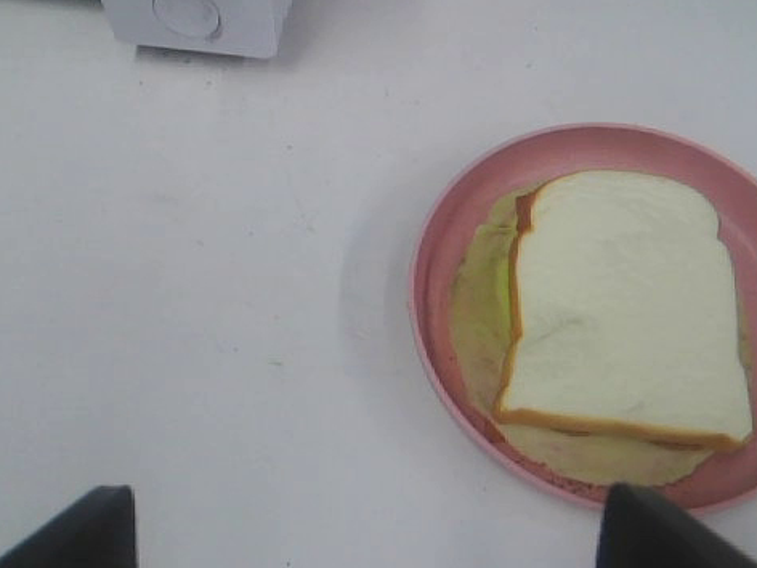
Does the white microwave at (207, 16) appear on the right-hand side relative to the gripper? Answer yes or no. No
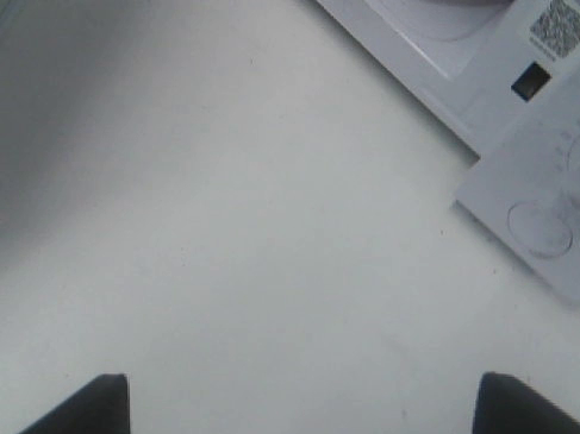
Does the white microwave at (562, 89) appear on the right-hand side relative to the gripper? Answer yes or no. Yes
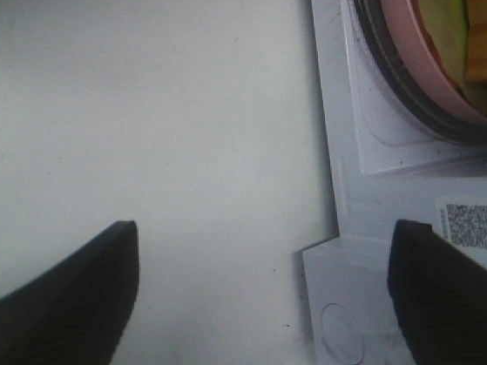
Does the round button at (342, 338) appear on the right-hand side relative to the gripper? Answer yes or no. Yes
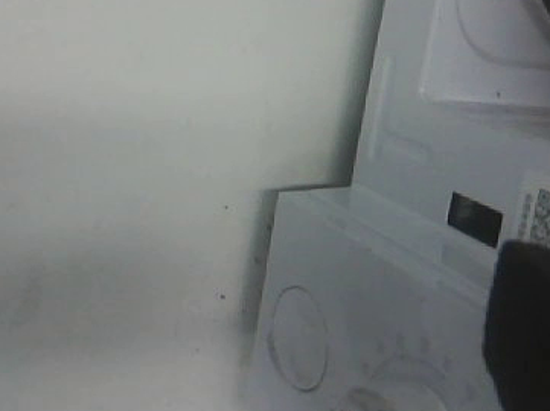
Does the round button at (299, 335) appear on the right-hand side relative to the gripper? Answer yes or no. Yes
